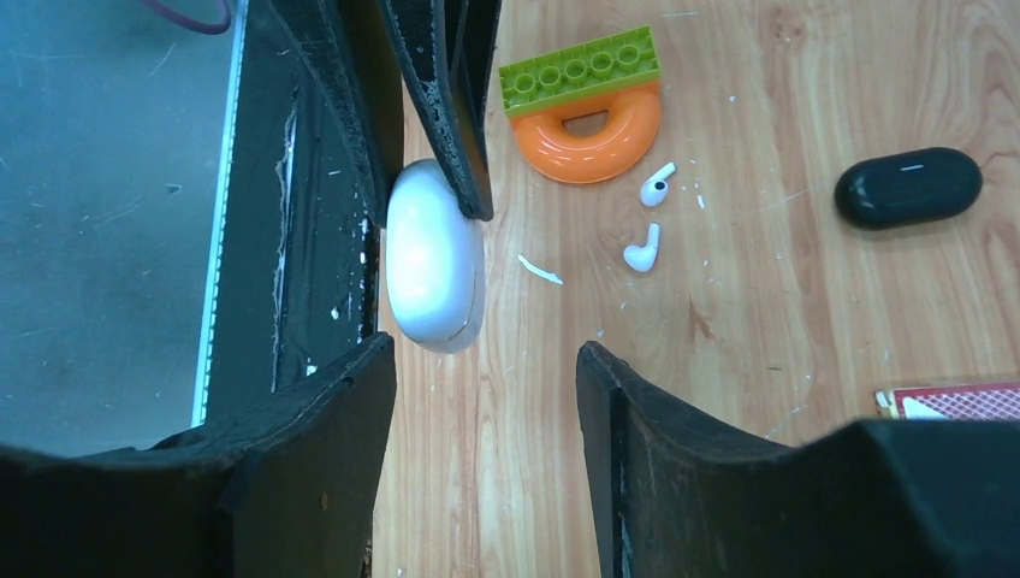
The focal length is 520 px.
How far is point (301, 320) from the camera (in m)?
0.360
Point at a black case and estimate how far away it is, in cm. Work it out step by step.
Pixel: (908, 186)
Edges: (902, 154), (915, 223)
Span in the image = √((915 - 902)² + (223 - 154)²) = 70 px
Physical span ≈ 3.8 cm
Distance from the camera = focal length × physical span / span in the image = 520 × 3.8 / 70 = 28.2 cm
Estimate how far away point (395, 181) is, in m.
0.139
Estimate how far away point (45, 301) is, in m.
0.417
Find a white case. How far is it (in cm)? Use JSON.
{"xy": [434, 258], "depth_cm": 12.9}
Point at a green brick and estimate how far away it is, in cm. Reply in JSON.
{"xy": [581, 71], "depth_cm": 32.2}
